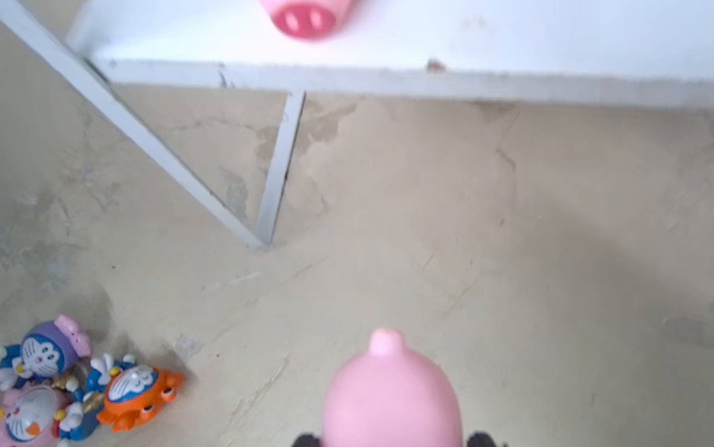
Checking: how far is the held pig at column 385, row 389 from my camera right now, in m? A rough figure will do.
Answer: about 0.09 metres
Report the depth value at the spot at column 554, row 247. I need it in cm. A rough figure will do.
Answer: about 26 centimetres
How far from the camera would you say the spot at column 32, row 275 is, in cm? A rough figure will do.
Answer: about 32 centimetres
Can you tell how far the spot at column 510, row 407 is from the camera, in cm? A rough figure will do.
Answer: about 24 centimetres
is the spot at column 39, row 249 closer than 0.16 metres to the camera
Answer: nope
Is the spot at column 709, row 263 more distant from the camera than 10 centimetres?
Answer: yep
